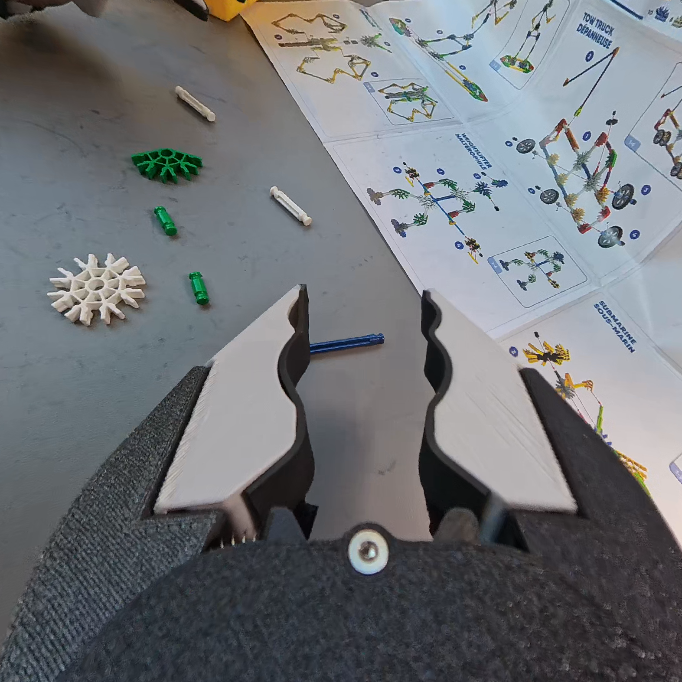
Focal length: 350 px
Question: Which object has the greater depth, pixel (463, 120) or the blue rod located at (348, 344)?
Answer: Pixel (463, 120)

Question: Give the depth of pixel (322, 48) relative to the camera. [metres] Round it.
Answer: Around 0.31 metres

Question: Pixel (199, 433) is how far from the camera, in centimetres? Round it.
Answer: Around 8 centimetres

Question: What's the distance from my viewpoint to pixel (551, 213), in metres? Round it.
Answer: Around 0.27 metres

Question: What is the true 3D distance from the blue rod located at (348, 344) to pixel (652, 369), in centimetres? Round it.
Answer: Around 21 centimetres

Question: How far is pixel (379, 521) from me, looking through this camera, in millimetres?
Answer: Around 160 millimetres

